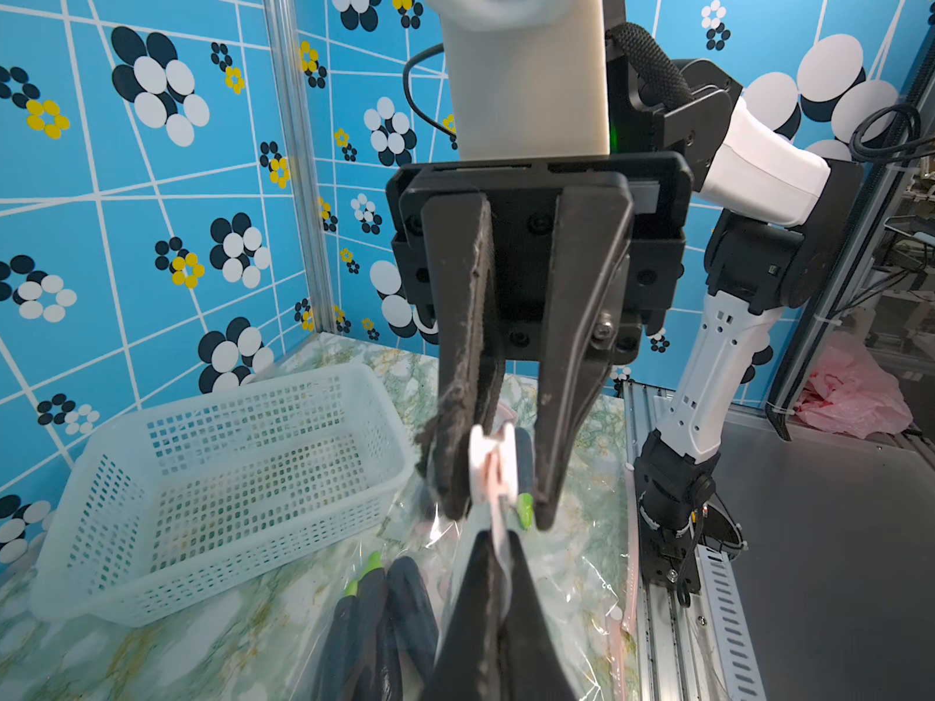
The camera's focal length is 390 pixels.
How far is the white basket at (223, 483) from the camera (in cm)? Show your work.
Real span ~ 25.7 cm
Opposite edges: (168, 404), (244, 580)
Span in the image = sqrt((244 - 168)**2 + (580 - 404)**2) = 192 px
Distance = focal length * real span / span in the image = 390 * 25.7 / 192 = 52.2 cm
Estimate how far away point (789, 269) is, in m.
0.355
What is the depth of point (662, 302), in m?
0.145
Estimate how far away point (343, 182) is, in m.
0.856
